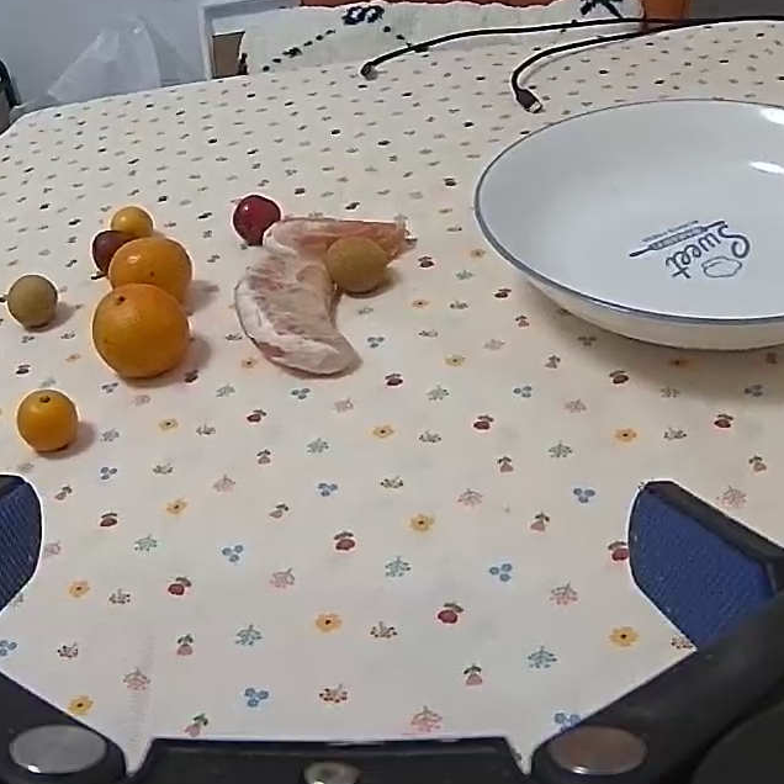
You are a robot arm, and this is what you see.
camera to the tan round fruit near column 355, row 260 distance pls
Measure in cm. around 42.1 centimeters
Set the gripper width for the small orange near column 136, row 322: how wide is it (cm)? around 4.2 centimeters
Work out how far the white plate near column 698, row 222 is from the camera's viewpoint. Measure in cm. around 41.9 centimeters
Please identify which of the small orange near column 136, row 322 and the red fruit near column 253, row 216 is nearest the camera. the small orange
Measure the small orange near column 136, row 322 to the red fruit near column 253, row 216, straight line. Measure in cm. around 11.9 centimeters
